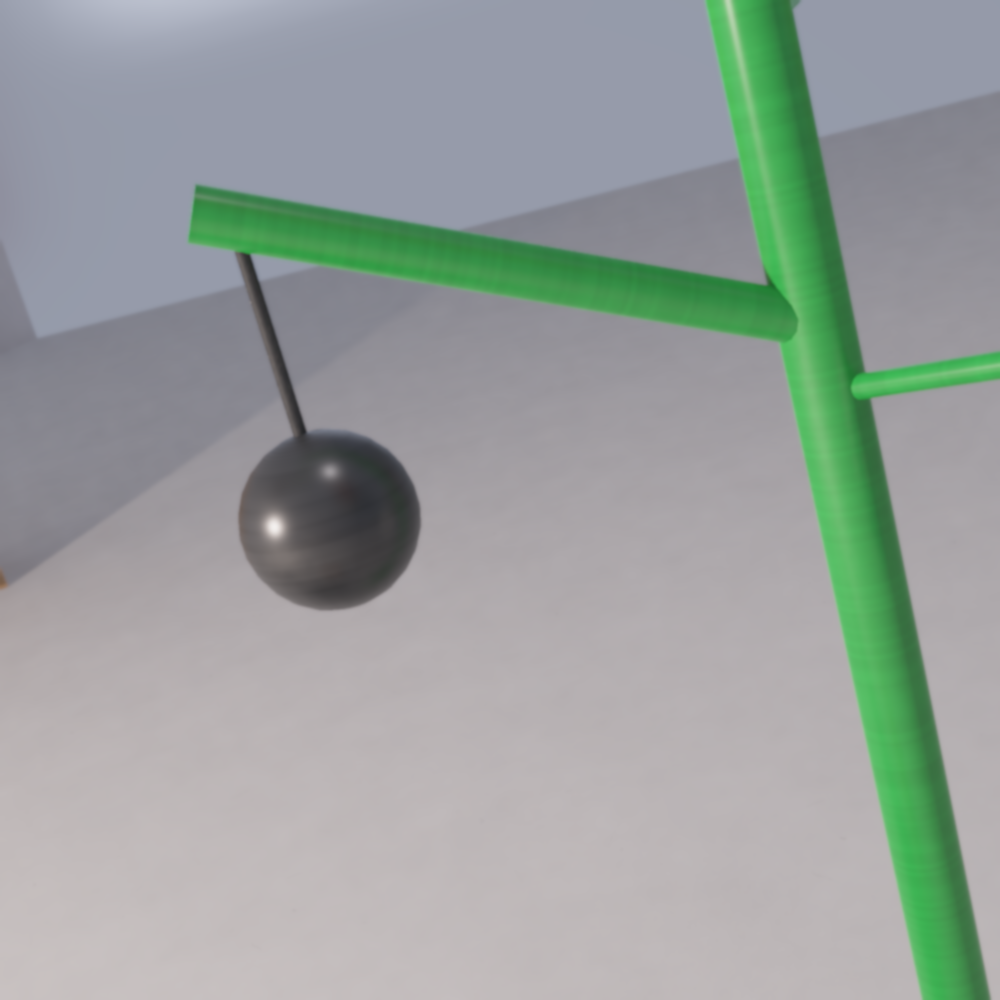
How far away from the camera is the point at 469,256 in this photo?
0.319 m

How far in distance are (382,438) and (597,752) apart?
3.556 feet

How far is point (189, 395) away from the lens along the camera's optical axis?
9.039ft

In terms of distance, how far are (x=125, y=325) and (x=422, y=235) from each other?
4.420 metres

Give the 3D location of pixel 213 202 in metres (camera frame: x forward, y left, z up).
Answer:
(0.305, 0.062, 0.064)

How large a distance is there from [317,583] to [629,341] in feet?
5.953

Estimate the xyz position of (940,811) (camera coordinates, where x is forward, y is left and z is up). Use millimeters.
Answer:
(376, -117, -83)

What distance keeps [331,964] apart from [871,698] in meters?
0.457

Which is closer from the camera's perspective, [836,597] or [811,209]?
[811,209]

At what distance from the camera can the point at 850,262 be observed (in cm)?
222.2

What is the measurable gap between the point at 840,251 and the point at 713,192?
135.02 inches

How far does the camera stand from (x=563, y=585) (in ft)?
3.893

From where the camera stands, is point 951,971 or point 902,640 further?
point 951,971

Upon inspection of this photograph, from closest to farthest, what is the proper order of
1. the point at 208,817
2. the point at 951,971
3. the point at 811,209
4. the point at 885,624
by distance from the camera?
1. the point at 811,209
2. the point at 885,624
3. the point at 951,971
4. the point at 208,817

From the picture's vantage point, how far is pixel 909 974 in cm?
61.3

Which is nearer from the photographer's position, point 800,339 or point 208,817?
point 800,339

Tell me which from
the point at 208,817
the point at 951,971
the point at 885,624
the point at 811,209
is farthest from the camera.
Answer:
the point at 208,817

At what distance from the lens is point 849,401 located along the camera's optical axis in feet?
1.127

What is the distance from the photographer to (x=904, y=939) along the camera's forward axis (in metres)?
0.636

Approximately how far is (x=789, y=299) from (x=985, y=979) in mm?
202

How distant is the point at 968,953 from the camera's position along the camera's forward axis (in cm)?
38.8

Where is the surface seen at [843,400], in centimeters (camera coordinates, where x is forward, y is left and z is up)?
(34.3, -8.4, 2.4)

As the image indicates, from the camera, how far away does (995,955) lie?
60.9 cm
